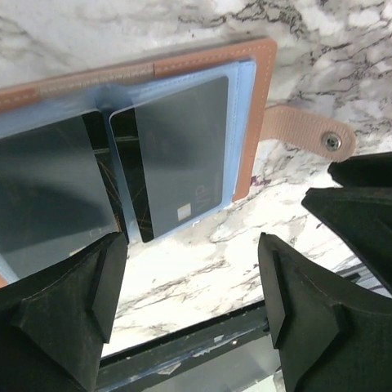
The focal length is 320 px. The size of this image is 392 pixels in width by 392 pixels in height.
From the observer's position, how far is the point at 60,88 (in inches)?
4.64

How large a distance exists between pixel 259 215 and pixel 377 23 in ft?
0.48

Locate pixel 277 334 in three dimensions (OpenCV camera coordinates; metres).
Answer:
(0.030, 0.050, 0.115)

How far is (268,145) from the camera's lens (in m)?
0.20

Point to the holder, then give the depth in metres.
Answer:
[265,73], 0.150 metres

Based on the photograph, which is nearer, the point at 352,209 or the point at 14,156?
the point at 14,156

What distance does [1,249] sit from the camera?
0.452 feet

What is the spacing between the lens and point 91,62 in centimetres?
11.7

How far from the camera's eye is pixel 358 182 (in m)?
0.20

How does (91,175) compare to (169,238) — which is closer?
(91,175)

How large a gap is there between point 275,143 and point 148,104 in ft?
0.33

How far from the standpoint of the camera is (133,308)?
0.26 m

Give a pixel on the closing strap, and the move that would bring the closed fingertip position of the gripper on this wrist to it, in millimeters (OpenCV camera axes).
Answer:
[305, 135], offset (62, -54, 25)

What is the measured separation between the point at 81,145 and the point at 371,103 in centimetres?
20.1

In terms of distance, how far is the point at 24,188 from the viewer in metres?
0.12

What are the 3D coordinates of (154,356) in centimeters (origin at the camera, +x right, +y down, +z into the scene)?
(-4.8, 18.8, 37.2)

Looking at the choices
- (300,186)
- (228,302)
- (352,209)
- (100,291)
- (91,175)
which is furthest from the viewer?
(228,302)

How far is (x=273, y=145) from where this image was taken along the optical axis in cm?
20.2
